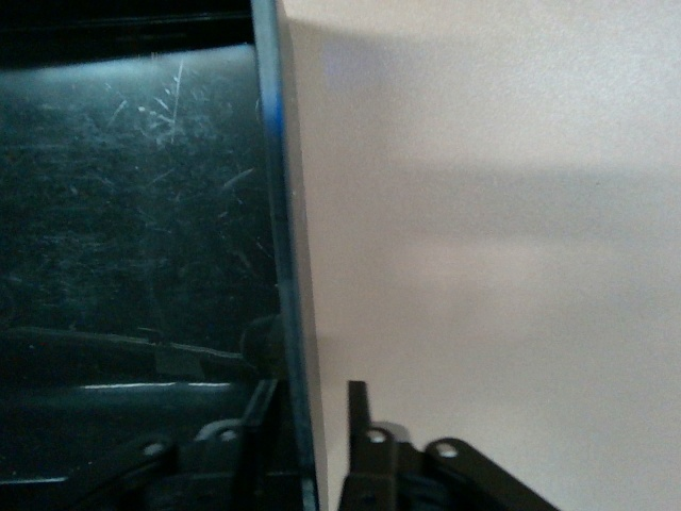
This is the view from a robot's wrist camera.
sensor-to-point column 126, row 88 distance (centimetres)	16
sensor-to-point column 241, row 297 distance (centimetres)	19
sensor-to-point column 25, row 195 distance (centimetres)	17
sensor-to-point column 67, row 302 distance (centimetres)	19
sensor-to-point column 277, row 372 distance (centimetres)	20
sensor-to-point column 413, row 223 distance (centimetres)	18
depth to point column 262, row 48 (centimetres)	7
